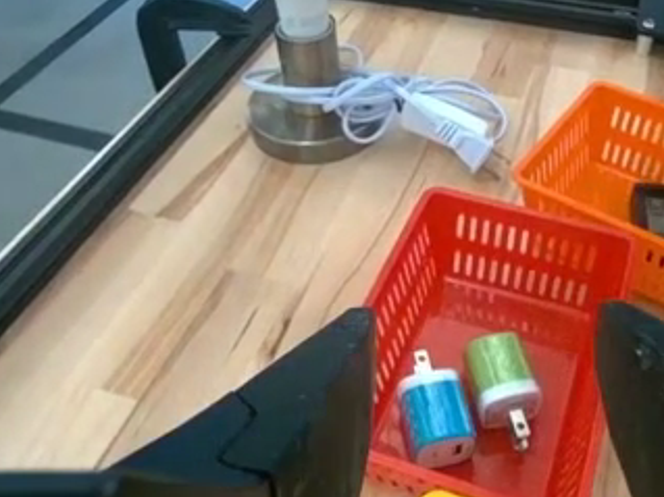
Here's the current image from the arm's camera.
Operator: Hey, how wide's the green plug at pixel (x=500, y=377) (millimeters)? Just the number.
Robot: 30
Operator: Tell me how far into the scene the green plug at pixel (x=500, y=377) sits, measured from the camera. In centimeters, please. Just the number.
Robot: 30.8
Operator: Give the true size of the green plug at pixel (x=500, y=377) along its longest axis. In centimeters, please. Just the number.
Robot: 5.4
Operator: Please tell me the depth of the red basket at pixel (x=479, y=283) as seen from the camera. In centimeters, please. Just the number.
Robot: 38.0
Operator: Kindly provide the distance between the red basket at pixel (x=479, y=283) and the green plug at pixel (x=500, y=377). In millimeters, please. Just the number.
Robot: 80
